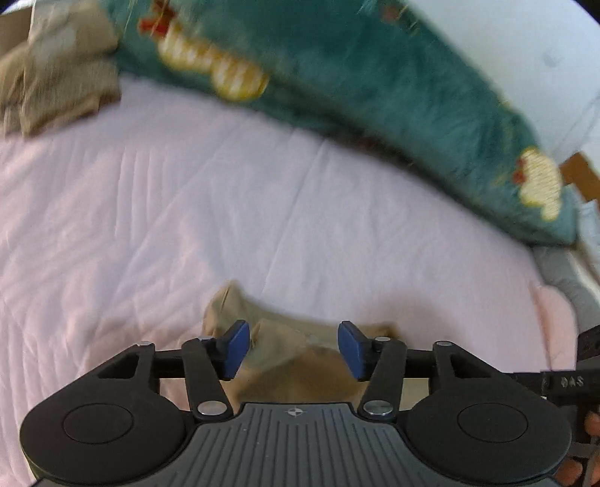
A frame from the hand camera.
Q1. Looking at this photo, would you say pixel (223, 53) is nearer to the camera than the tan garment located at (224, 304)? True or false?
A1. false

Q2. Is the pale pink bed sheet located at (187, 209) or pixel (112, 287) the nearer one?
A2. pixel (112, 287)

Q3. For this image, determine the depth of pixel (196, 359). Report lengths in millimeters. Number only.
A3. 84

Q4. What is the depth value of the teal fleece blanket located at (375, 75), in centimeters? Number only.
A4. 36.6

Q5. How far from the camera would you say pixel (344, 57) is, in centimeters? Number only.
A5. 34.4

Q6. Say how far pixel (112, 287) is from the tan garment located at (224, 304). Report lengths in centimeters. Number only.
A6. 10.6

